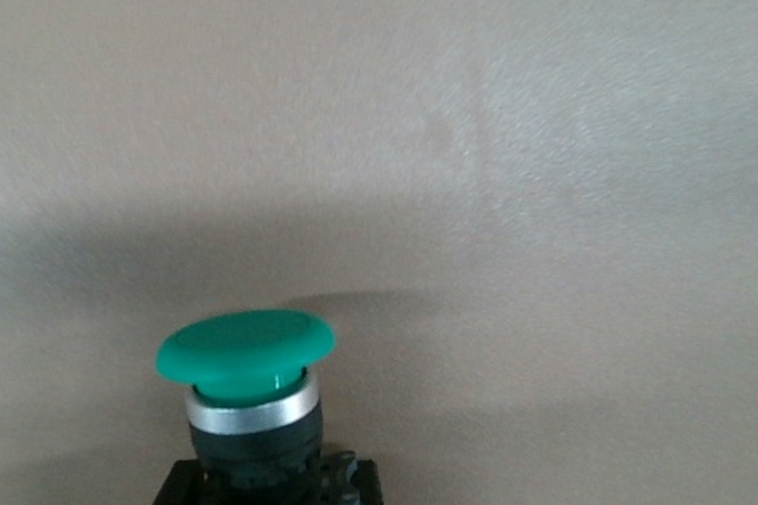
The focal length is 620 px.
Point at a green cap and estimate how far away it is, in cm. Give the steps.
Pixel: (241, 360)
Edge pixels: (160, 371), (333, 346)
Size in the image = sqrt((333 - 160)^2 + (371 - 346)^2) = 175 px
Actual size: about 3.6 cm
Distance = focal length * actual size / size in the image = 620 * 3.6 / 175 = 12.8 cm
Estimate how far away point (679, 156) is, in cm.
15.7
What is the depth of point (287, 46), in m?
0.160
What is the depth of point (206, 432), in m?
0.123
